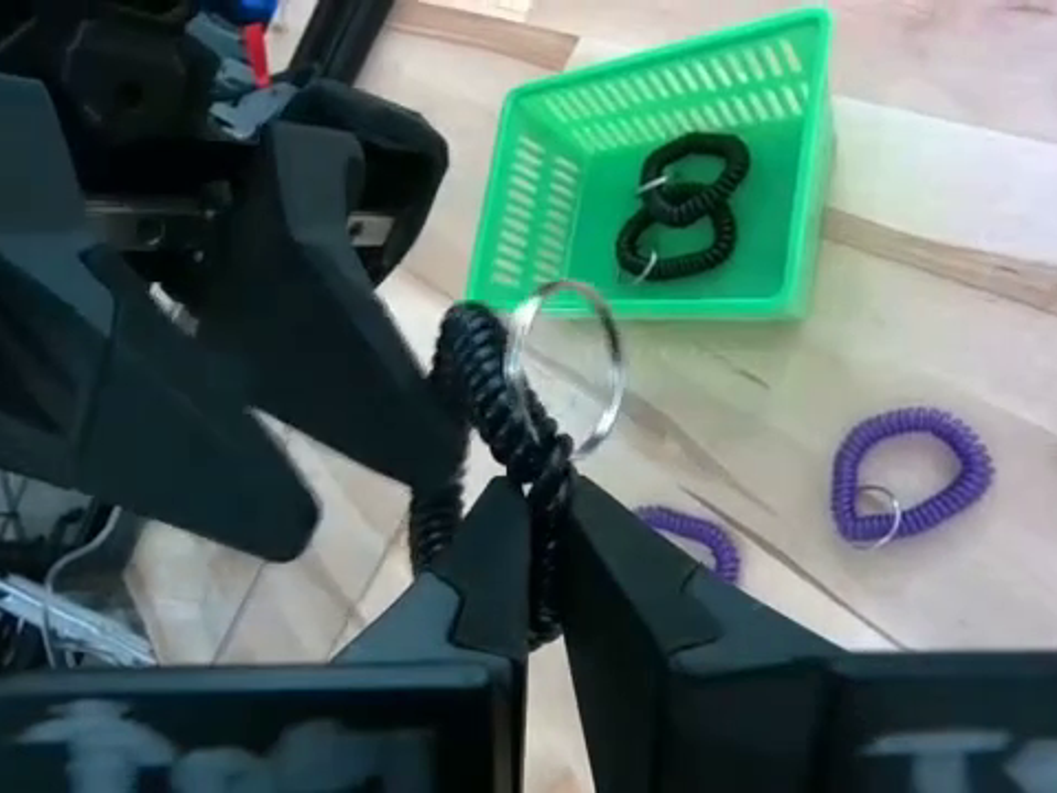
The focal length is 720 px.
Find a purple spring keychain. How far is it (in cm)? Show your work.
Position in the image: (868, 529)
Edge pixels: (886, 412), (925, 529)
Size in pixels = √((925 - 886)² + (529 - 412)²) = 123 px
Actual size ≈ 4.3 cm
Distance = focal length × actual size / size in pixels = 720 × 4.3 / 123 = 25.2 cm
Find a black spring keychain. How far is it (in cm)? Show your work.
Position in the image: (677, 201)
Edge pixels: (670, 277), (696, 132)
Size in pixels = √((696 - 670)² + (277 - 132)²) = 147 px
Actual size ≈ 6.8 cm
Distance = focal length × actual size / size in pixels = 720 × 6.8 / 147 = 33.3 cm
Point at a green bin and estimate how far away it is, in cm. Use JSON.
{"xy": [736, 80], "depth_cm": 29.3}
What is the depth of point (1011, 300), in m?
0.25
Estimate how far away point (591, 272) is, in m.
0.36
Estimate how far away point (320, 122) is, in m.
0.17
